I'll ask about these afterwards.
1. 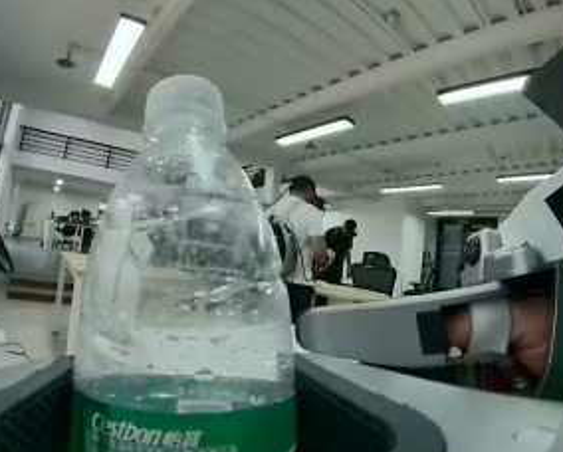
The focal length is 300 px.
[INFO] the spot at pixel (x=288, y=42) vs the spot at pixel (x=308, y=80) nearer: The spot at pixel (x=288, y=42)
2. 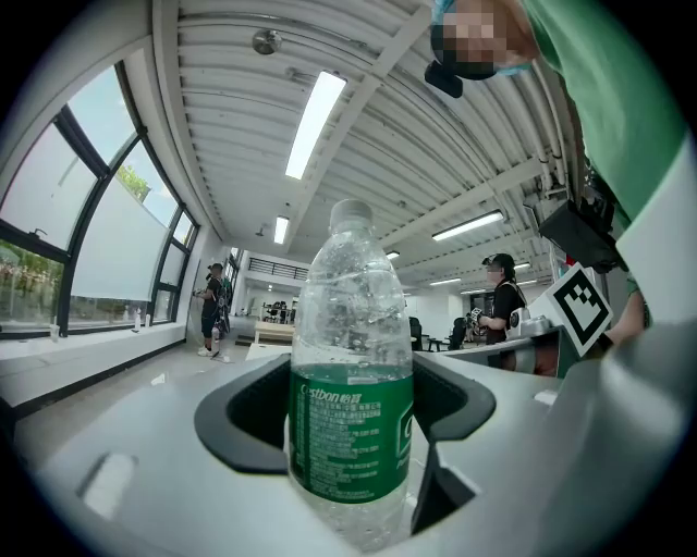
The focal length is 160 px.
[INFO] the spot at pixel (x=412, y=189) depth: 2.11 metres
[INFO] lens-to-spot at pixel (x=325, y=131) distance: 1.40 metres
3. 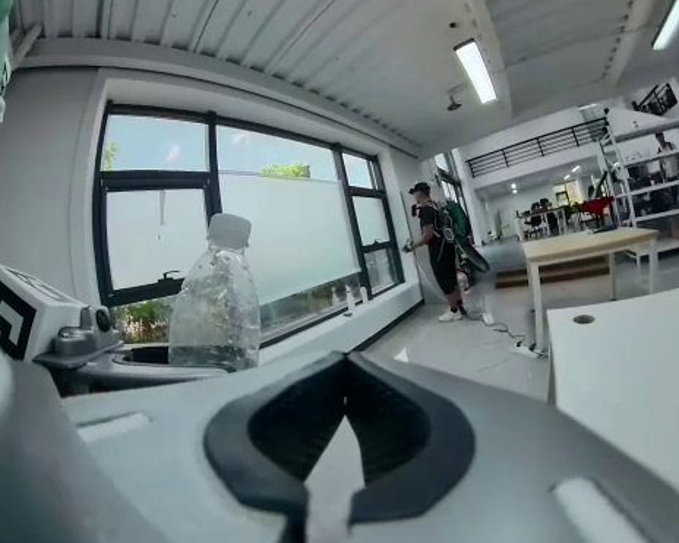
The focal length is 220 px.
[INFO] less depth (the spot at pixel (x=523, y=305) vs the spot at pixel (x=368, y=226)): The spot at pixel (x=523, y=305)
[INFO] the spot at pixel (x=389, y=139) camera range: 3.03 metres
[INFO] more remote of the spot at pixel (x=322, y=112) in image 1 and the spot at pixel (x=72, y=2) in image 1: The spot at pixel (x=322, y=112) in image 1
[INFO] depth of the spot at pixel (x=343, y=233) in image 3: 2.74 metres
